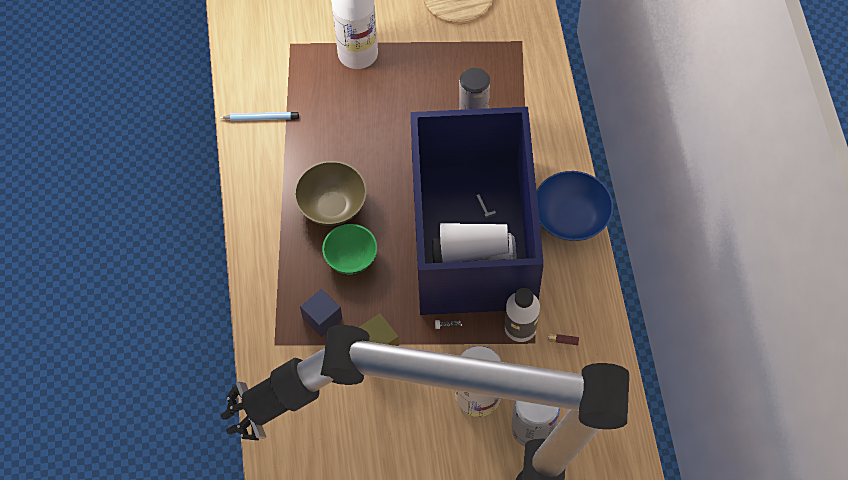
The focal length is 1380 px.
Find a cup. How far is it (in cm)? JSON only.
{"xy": [473, 241], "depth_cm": 225.2}
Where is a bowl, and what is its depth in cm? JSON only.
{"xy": [574, 205], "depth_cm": 244.5}
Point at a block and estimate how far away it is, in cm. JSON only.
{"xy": [321, 312], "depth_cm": 230.5}
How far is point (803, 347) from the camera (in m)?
2.078
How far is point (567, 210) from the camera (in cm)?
244.1
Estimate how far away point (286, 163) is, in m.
2.497
